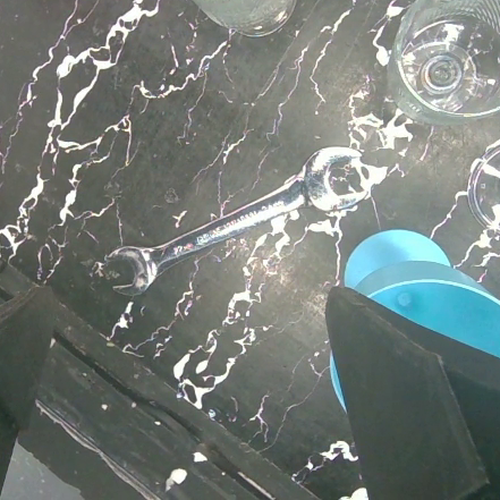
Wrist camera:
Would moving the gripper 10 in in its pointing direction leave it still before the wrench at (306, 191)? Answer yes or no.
no

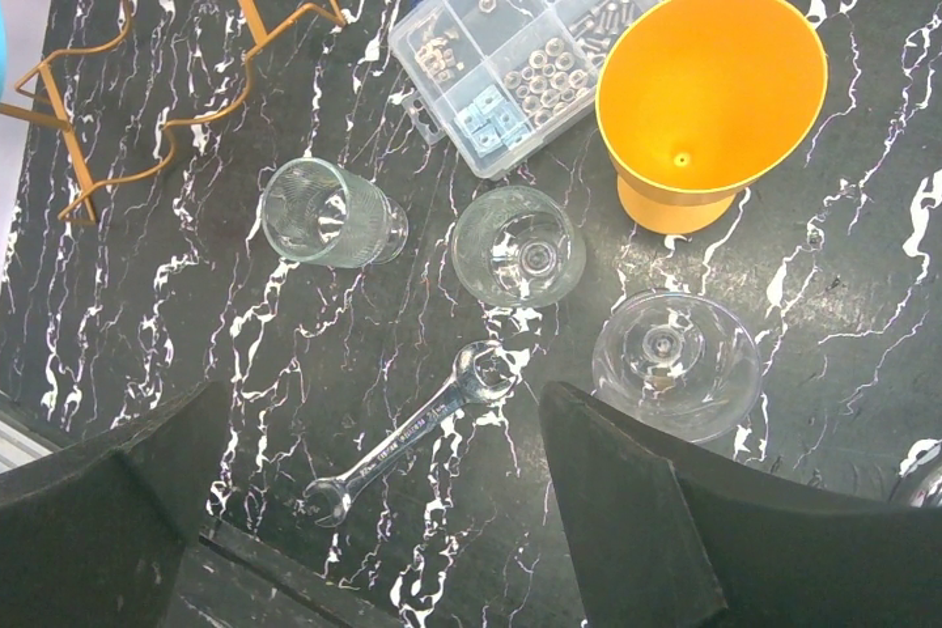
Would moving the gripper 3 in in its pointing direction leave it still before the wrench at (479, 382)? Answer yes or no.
yes

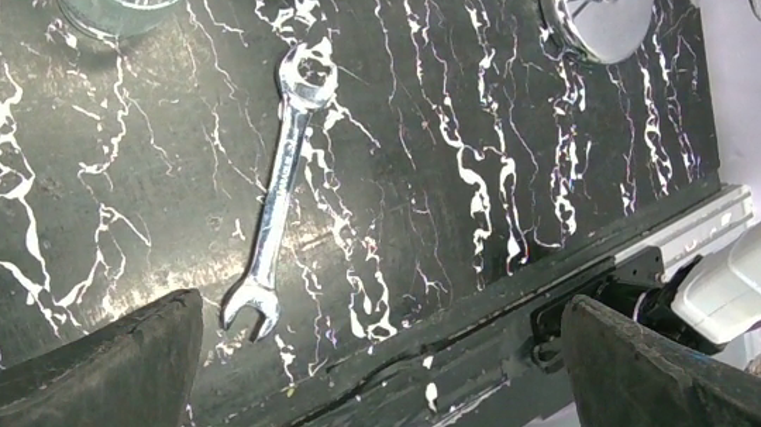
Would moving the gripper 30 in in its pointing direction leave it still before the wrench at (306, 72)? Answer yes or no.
no

